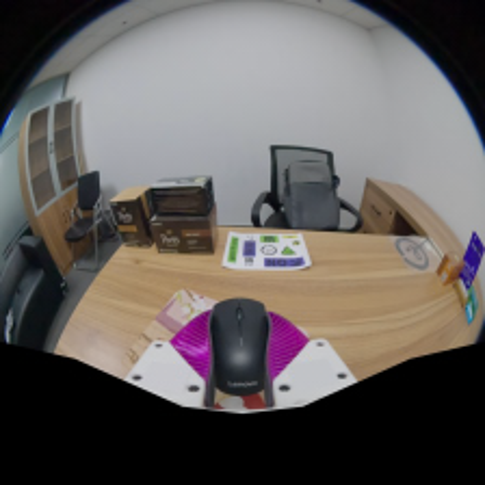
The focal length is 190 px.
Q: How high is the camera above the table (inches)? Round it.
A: roughly 11 inches
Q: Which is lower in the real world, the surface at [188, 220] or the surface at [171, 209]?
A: the surface at [188, 220]
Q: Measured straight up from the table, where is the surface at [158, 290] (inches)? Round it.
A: roughly 0 inches
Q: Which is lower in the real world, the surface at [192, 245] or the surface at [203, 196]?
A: the surface at [192, 245]
